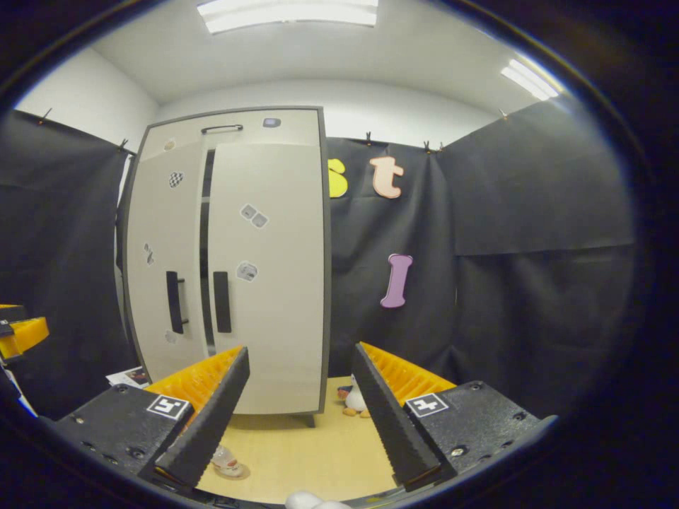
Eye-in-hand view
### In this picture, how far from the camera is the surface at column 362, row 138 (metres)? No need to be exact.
1.17 metres.

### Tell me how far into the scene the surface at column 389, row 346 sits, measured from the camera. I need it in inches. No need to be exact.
41 inches.

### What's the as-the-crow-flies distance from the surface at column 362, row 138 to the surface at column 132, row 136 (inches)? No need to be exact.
63 inches.

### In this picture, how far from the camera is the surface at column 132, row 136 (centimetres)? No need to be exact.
85 centimetres.

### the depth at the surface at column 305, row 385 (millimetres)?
469 millimetres.

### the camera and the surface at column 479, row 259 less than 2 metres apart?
Yes.

